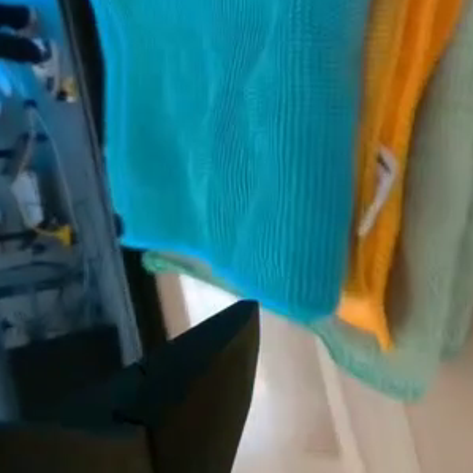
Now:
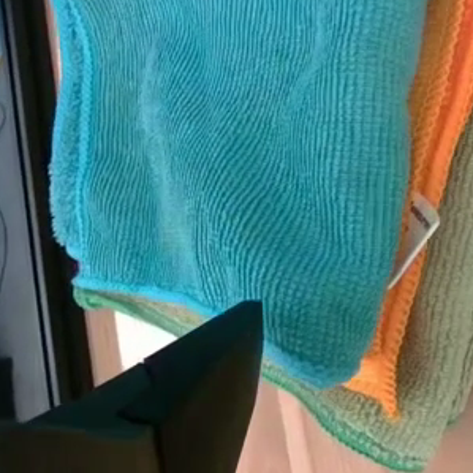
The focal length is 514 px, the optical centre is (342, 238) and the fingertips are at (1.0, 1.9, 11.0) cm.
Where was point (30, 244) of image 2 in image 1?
[106, 219]
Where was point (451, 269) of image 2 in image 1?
[431, 212]
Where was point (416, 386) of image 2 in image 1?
[409, 321]
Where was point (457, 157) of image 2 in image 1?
[426, 111]
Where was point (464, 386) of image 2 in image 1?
[459, 320]
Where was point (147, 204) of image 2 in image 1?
[175, 176]
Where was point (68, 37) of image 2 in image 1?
[106, 30]
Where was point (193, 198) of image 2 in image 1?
[207, 169]
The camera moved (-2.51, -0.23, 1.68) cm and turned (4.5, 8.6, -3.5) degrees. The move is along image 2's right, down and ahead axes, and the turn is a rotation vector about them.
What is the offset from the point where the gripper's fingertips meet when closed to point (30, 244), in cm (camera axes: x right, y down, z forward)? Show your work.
Same point in image 1: (106, 219)
Lens distortion: small
With the camera's turn undone = (106, 219) rotated by (-4.5, -8.6, 3.5) degrees = (6, 241)
Parallax in x = 6 - 30 = -24 px
Pixels from centre = 6 - 342 = -336 px
Depth = (focal length * move right - pixels from centre * move ahead) / parallax = (514 * (-2.51) - (-336) * 1.68) / (-24) = (-1290.14 - (-564.48)) / (-24) = -725.66 / (-24) = 30.2 cm
Right of the camera ≈ -18.5 cm
Down from the camera ≈ 0.4 cm
From the fingertips = (right, down, depth) - fingertips = (-18.5, 0.4, 30.2) - (1.0, 1.9, 11.0) = (-19.5, -1.5, 19.2) cm
Between the fingers? no
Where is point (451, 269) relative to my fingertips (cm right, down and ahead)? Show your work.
Same point in image 1: (431, 212)
Lens distortion: small
With the camera's turn undone = (431, 212) rotated by (-4.5, -8.6, 3.5) degrees = (353, 256)
Parallax in x = 353 - 451 = -98 px
Pixels from centre = 353 - 342 = 11 px
Depth = (focal length * move right - pixels from centre * move ahead) / parallax = (514 * (-2.51) - 11 * 1.68) / (-98) = (-1290.14 - 18.48) / (-98) = -1308.62 / (-98) = 13.4 cm
Right of the camera = (x - centre x) * depth / focal length = (451 - 342) * 13.4 / 514 = 2.8 cm
Down from the camera = (y - centre y) * depth / focal length = (269 - 238) * 13.4 / 514 = 0.8 cm
From the fingertips = (right, down, depth) - fingertips = (2.8, 0.8, 13.4) - (1.0, 1.9, 11.0) = (1.8, -1.1, 2.4) cm
Between the fingers? no
